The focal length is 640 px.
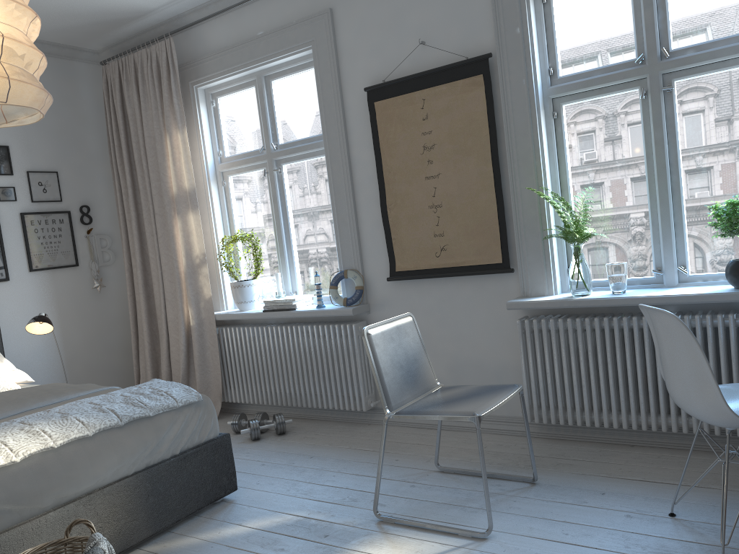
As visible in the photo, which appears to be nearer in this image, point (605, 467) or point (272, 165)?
point (605, 467)

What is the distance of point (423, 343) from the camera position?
9.75 feet

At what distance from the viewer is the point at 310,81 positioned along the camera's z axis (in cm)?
412

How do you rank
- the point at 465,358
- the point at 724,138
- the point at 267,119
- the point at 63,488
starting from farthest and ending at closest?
1. the point at 267,119
2. the point at 465,358
3. the point at 724,138
4. the point at 63,488

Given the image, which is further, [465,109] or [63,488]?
[465,109]

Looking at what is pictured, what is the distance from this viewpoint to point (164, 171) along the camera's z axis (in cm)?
443

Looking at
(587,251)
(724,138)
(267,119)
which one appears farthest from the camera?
(267,119)

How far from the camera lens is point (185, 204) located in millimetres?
4429

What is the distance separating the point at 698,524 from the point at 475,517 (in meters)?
0.81

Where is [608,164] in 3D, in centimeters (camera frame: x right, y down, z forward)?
(119, -62, 319)

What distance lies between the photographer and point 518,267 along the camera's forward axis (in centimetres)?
336

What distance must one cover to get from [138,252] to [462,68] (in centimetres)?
269

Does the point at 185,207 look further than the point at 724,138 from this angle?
Yes

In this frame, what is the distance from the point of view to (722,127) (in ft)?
9.50

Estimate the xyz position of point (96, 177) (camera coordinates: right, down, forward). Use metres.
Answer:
(-2.12, -0.87, 4.96)

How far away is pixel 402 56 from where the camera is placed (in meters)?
3.60

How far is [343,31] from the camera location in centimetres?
379

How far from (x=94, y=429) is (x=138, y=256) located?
7.84 feet

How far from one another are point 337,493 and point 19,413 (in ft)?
5.01

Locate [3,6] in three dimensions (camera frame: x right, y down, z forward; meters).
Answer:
(-0.88, -0.68, 1.54)

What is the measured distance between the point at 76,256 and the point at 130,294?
1.61ft

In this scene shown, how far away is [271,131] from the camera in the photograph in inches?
170

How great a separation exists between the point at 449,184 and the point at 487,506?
1.78 metres
